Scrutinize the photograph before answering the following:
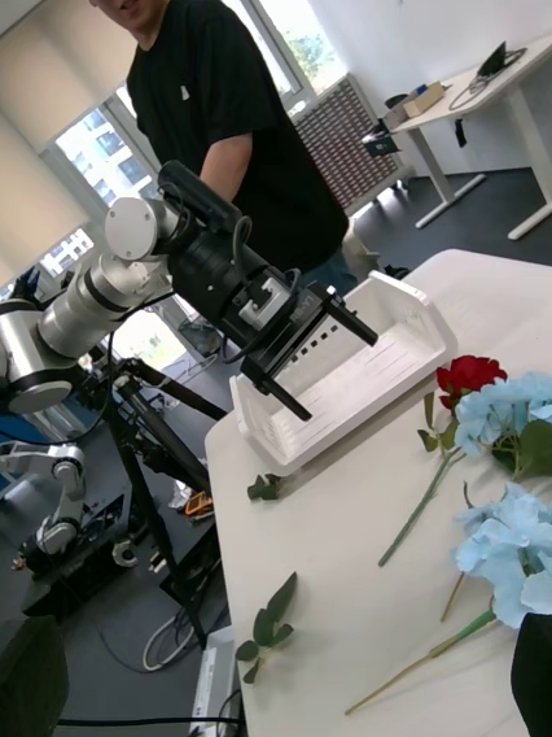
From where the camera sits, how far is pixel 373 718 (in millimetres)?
463

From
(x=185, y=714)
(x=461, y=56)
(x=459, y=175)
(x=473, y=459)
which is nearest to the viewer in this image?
(x=473, y=459)

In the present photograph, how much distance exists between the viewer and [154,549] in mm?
2388

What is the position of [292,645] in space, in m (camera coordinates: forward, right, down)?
(0.586, 0.019, 0.324)

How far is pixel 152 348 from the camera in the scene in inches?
189.22

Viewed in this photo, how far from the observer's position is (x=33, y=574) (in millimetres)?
2495

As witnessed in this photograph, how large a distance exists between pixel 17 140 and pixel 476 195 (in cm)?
345.3

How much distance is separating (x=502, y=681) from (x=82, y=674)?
85.50 inches

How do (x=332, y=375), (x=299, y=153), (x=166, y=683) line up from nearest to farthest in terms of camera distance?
(x=332, y=375) < (x=299, y=153) < (x=166, y=683)

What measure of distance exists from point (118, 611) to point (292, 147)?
2.056 metres

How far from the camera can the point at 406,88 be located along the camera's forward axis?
3.779 metres

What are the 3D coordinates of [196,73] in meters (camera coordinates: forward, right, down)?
(1.191, -0.185, -0.686)

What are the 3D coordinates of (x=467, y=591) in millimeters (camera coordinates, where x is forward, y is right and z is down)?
(506, 193, 225)

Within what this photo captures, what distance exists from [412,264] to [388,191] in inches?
80.38

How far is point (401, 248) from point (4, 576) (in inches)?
137.26

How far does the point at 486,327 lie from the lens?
84.6cm

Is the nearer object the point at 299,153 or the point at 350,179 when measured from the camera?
the point at 299,153

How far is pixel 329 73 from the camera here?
4352 mm

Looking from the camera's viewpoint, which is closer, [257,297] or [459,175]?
[257,297]

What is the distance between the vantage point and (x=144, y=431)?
1270 mm

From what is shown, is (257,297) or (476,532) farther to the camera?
(257,297)

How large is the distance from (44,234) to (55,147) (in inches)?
26.82

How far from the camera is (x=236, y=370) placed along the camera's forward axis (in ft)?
12.470
